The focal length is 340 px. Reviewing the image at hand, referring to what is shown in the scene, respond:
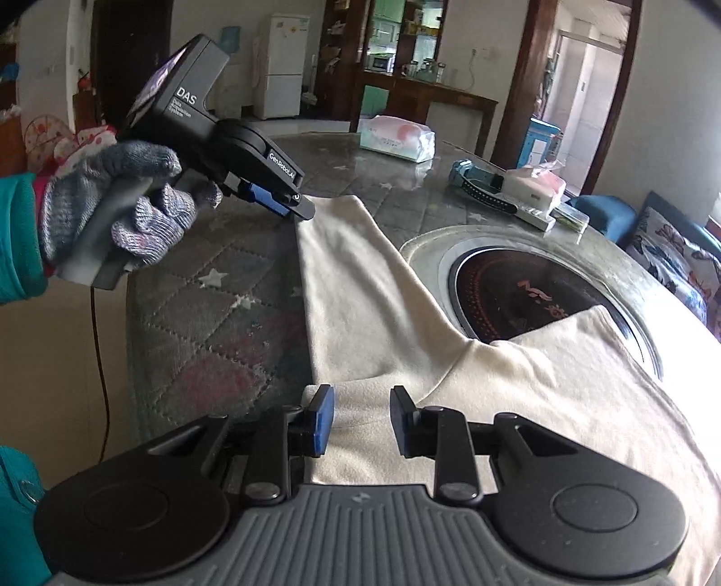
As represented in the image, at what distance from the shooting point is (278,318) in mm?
234

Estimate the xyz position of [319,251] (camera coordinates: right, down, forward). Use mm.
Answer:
(-37, -55, 294)

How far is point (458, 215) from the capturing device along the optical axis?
1.365 feet

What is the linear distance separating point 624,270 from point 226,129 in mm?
557

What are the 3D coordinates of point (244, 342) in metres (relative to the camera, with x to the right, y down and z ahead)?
(-0.077, 0.019, 0.213)

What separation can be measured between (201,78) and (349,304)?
0.669 ft

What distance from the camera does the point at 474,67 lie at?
209.4cm

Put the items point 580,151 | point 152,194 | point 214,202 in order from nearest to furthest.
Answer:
point 152,194 < point 214,202 < point 580,151

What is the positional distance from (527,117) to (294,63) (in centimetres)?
296.7

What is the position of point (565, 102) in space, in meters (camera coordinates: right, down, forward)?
(2.610, -2.704, 3.065)

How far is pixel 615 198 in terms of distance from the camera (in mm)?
1369

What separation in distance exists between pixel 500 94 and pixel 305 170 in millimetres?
2443

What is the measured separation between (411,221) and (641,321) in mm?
323

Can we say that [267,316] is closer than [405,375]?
No

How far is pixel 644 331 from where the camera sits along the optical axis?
0.297 meters

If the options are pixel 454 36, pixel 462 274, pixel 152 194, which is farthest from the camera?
pixel 454 36

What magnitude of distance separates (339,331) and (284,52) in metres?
4.465

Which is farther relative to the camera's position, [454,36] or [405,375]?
[454,36]

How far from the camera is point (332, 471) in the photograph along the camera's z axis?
0.146 metres

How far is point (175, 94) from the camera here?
0.528ft

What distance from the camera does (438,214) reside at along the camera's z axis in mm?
407

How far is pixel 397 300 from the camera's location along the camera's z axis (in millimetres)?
257

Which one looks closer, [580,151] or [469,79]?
[469,79]
